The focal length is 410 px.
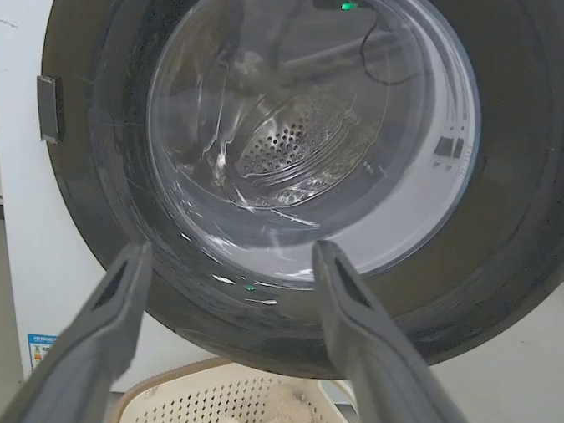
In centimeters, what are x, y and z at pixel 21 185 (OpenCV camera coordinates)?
(-29.8, -3.0, 44.1)

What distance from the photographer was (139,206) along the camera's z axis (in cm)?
45.9

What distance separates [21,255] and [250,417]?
0.405 metres

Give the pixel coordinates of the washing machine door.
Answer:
(543, 149)

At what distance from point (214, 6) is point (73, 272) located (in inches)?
14.25

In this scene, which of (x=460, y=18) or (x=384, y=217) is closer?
(x=460, y=18)

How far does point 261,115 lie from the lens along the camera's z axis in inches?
19.77

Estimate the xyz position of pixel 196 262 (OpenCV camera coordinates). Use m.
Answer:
(-0.105, 0.064, 0.495)

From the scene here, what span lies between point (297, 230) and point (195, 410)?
0.304 metres

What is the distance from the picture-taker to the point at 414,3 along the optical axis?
42.5 centimetres

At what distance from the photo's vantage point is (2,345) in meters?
0.681

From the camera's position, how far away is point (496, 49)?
40.2 cm

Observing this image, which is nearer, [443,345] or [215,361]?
[443,345]

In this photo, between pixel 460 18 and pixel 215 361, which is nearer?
pixel 460 18

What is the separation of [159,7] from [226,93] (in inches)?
4.85

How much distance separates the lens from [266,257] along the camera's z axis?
53.2cm

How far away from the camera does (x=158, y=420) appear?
1.766 feet

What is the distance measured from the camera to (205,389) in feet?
1.865
